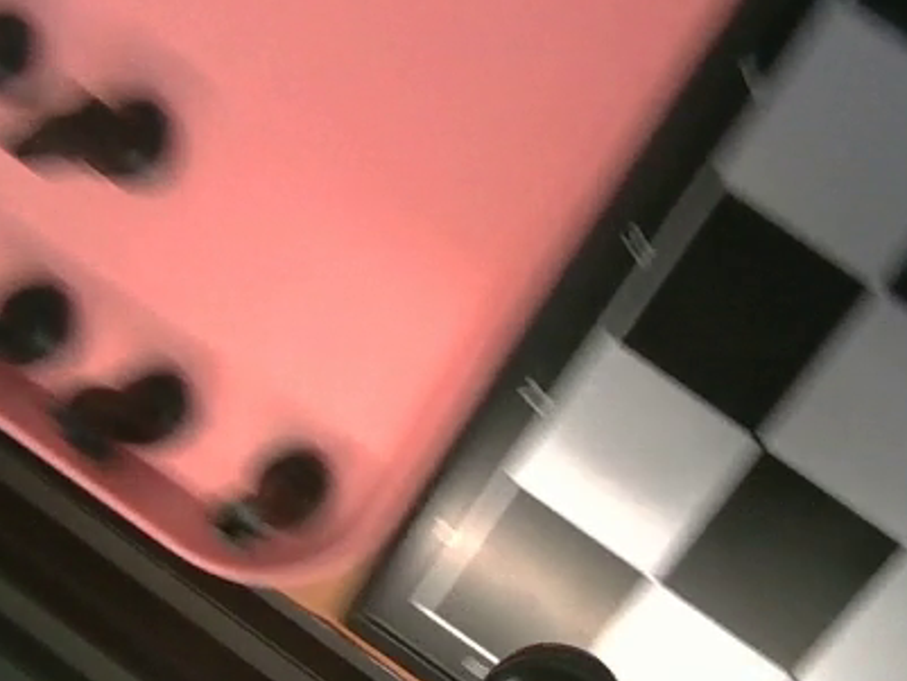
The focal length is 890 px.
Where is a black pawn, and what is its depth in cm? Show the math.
Position in the image: (145, 410)
Endpoints: (117, 387), (134, 444)
Size in the image = √((134 − 117)² + (444 − 387)²) = 59 px
Actual size ≈ 1.2 cm
Distance = focal length × actual size ÷ size in the image = 890 × 1.2 ÷ 59 = 18.1 cm
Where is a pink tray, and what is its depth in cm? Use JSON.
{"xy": [412, 105], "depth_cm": 16.5}
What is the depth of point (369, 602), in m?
0.176
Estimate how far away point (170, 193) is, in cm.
17.8
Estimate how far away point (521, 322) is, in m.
0.158
